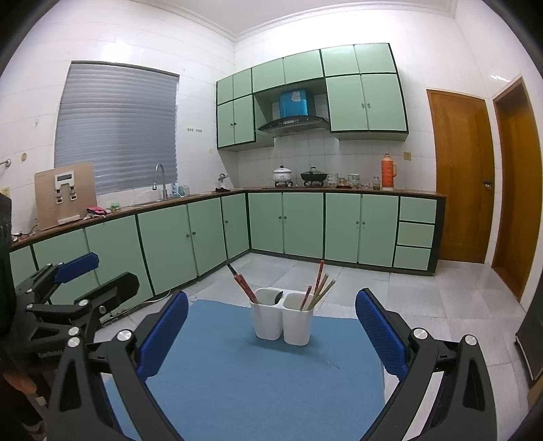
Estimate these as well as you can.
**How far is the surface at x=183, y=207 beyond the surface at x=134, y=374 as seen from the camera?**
Roughly 1.64 m

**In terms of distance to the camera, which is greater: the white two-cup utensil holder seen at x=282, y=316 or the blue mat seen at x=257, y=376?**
The white two-cup utensil holder

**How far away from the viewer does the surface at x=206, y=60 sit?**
Roughly 2.14 m

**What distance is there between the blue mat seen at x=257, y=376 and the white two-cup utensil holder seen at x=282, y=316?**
Roughly 0.16 m

